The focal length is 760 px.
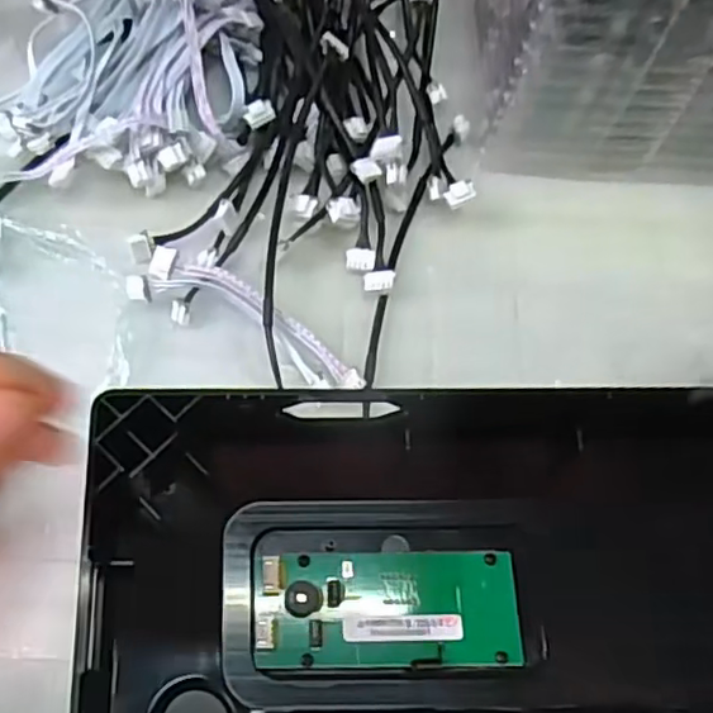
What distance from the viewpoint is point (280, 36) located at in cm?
42.4

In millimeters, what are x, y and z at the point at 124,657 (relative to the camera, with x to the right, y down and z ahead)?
(-90, 117, 278)

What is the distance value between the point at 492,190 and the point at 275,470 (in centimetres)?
19.0

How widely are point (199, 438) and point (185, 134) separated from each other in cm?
15.4

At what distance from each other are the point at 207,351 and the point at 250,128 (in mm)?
127

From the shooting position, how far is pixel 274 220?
0.372 meters

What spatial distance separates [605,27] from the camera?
14.66 inches

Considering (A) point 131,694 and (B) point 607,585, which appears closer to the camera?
(A) point 131,694

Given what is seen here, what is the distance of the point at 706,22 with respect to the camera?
37.4 cm

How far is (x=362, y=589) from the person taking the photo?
12.32 inches

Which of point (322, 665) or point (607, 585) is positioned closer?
point (322, 665)

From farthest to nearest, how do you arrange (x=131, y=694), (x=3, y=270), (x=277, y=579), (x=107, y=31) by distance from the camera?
(x=107, y=31) > (x=3, y=270) > (x=277, y=579) > (x=131, y=694)

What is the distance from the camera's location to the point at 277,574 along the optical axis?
0.306m

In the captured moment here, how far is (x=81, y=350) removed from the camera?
343 millimetres

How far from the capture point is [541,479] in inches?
14.10

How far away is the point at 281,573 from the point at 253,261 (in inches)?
6.00

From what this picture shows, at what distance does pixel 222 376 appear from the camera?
0.356m

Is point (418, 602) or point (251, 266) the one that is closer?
point (418, 602)

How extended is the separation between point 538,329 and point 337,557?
152mm

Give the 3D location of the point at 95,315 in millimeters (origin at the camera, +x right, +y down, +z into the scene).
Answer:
(-122, -19, 349)

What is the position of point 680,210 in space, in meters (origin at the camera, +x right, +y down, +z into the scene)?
(0.166, -0.074, 0.432)

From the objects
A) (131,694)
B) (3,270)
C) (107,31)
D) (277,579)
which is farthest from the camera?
(107,31)

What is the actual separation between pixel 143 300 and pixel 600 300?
0.726 feet
